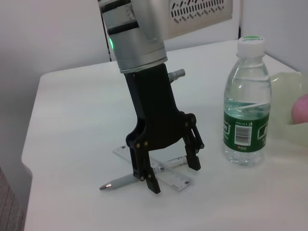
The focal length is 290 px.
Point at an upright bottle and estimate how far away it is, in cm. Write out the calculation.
Pixel: (244, 103)
Edge pixels: (244, 165), (250, 36)
Size in pixels = sqrt((250 - 244)^2 + (165 - 36)^2) = 129 px
Actual size: about 17.7 cm
Depth = focal length * actual size / size in pixels = 290 * 17.7 / 129 = 39.8 cm
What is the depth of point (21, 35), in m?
0.773
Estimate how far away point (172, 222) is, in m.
0.348
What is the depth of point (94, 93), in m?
0.683
